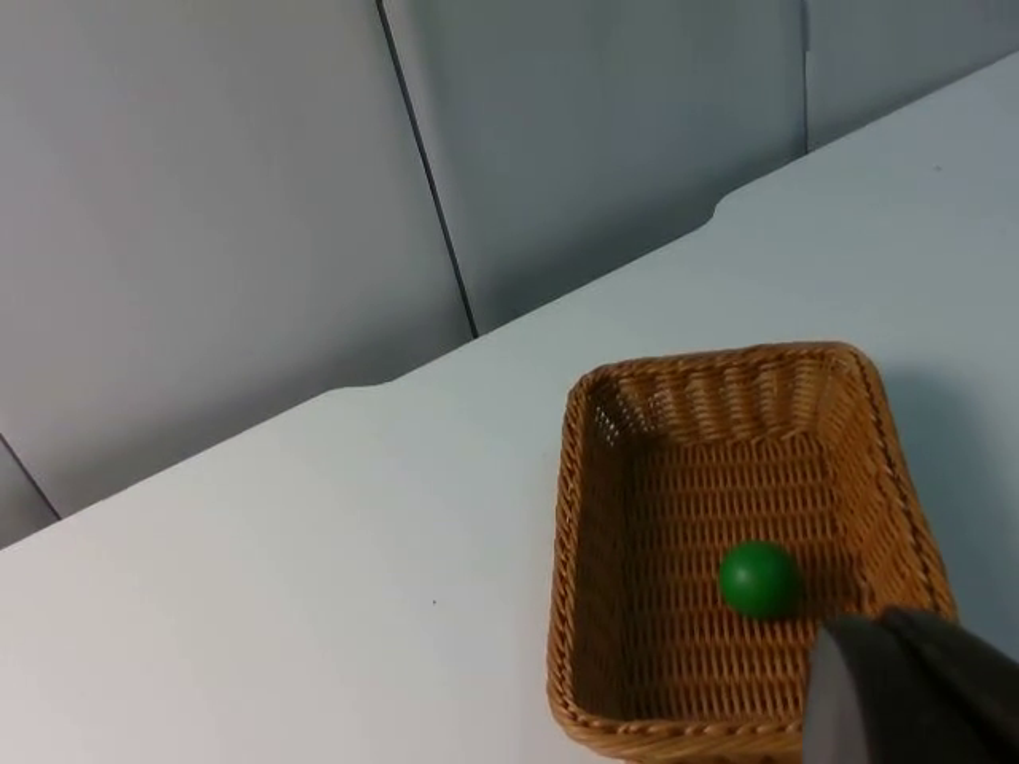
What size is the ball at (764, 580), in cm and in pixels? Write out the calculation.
True size ≈ 4.3 cm
Edges: (720, 580), (801, 580)
Size in pixels = 801 − 720 = 81 px
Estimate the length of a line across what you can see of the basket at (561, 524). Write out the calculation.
True size ≈ 19.9 cm
Edges: (554, 553), (938, 553)
Size in pixels = 938 − 554 = 384 px
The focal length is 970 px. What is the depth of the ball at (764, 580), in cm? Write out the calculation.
Distance from the camera = focal length × true size ÷ size in pixels = 970 × 4.3 ÷ 81 = 51.5 cm
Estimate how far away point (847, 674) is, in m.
0.103
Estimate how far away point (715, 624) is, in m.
0.553
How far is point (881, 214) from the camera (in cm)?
87.1
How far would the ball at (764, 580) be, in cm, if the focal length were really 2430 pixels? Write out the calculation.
Distance from the camera = focal length × true size ÷ size in pixels = 2430 × 4.3 ÷ 81 = 129.0 cm
